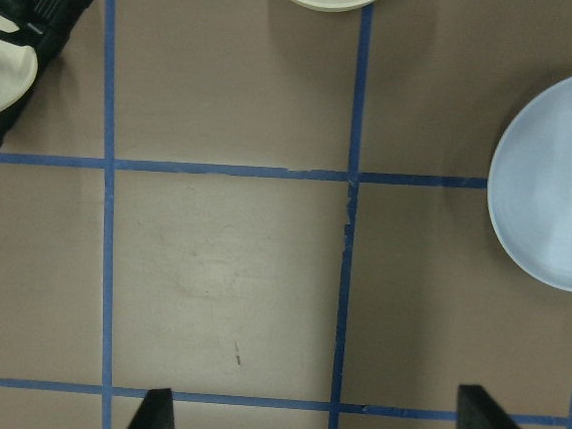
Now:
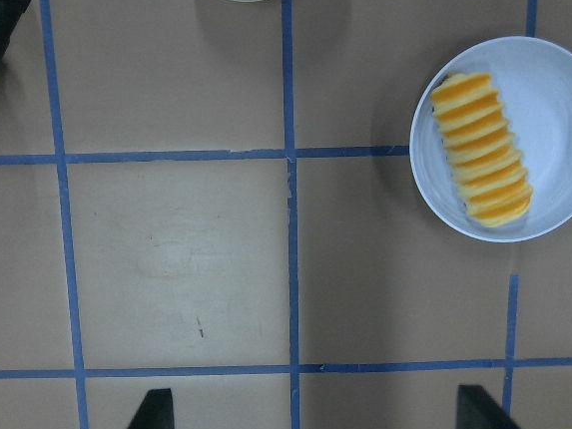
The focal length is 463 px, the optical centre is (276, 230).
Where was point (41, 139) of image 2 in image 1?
[91, 141]
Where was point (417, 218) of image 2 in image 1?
[485, 258]
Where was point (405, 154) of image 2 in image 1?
[482, 187]
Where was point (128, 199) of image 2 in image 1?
[175, 211]
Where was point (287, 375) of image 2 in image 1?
[326, 413]
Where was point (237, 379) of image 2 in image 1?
[272, 413]
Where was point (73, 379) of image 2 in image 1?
[99, 396]
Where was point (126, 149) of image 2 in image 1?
[178, 158]
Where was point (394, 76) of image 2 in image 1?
[474, 102]
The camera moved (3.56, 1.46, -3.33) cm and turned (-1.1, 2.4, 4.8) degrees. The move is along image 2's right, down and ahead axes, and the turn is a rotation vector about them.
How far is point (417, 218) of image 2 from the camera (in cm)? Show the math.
Same point in image 1: (485, 258)
Lens distortion: small
With the camera's turn undone = (485, 258) rotated by (1.1, -2.4, -4.8) degrees = (463, 232)
Disparity in x = 463 − 417 = 46 px
Pixels from centre = 463 − 276 = 187 px
Depth = (focal length × move right − pixels from centre × move ahead) / disparity = (463 × 3.56 − 187 × (-3.33)) / 46 = (1648.28 − (-622.71)) / 46 = 2270.99 / 46 = 49.4 cm
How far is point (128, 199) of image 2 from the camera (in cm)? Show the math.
Same point in image 1: (175, 211)
Lens distortion: small
With the camera's turn undone = (175, 211) rotated by (1.1, -2.4, -4.8) degrees = (153, 211)
Disparity in x = 153 − 128 = 25 px
Pixels from centre = 153 − 276 = -123 px
Depth = (focal length × move right − pixels from centre × move ahead) / disparity = (463 × 3.56 − (-123) × (-3.33)) / 25 = (1648.28 − 409.59) / 25 = 1238.69 / 25 = 49.5 cm
